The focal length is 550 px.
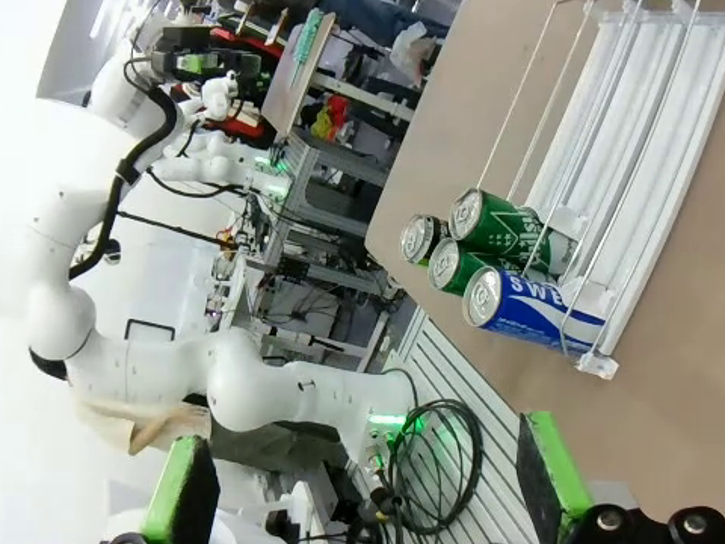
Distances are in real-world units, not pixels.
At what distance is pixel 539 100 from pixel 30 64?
170.19 inches

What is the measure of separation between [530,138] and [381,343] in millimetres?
2366

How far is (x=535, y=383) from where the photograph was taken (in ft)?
1.835

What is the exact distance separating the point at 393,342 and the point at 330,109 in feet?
8.376

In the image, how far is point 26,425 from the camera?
2.686 metres

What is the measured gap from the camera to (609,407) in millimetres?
459

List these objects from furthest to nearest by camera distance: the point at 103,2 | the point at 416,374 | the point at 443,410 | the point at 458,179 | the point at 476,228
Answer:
the point at 103,2 → the point at 416,374 → the point at 443,410 → the point at 458,179 → the point at 476,228

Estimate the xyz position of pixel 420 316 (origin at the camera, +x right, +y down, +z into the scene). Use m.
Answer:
(0.118, 0.091, 1.116)

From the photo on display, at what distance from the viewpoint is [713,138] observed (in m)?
0.415

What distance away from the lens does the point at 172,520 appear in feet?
0.376

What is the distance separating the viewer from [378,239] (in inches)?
41.56

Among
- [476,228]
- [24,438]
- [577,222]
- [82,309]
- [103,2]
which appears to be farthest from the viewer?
[103,2]

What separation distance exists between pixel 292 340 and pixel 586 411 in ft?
8.542

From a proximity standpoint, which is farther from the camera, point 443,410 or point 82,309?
point 443,410

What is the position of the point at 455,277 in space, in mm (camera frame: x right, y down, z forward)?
(86, 5, 503)

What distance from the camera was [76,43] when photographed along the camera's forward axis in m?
3.975

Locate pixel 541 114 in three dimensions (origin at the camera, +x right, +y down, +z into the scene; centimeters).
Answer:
(23.2, -20.9, 67.4)

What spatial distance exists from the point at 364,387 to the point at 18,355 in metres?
3.288

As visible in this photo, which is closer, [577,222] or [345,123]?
[577,222]

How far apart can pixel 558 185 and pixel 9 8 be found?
464.1cm

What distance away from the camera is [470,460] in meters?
0.836

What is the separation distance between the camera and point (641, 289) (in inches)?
17.99

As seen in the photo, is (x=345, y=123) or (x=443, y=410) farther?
(x=345, y=123)
